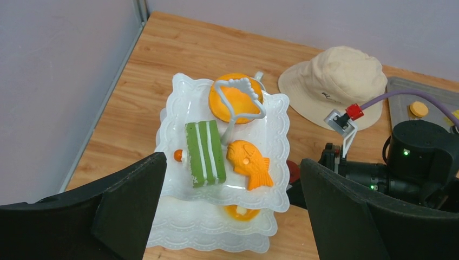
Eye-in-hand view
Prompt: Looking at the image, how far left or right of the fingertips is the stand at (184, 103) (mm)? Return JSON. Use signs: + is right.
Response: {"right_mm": -60}

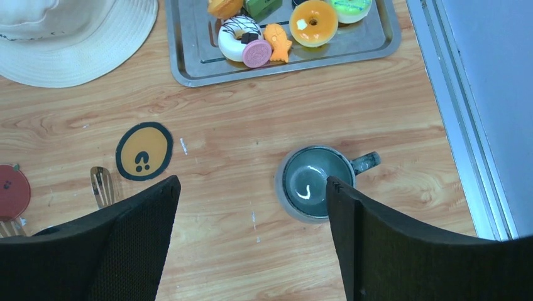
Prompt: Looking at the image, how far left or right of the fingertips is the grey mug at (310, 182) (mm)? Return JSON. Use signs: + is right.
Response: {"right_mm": 69}

